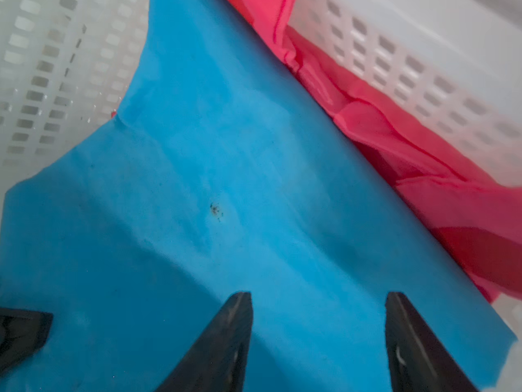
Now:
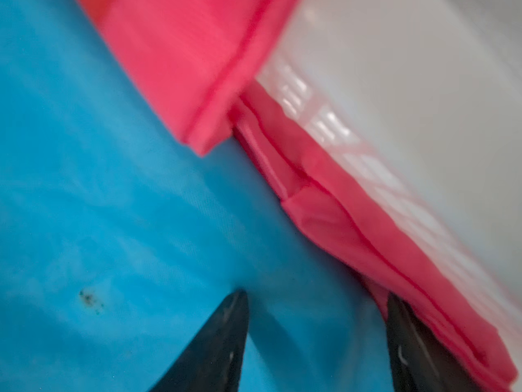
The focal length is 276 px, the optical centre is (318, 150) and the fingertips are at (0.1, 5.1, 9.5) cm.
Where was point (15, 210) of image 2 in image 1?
[173, 160]
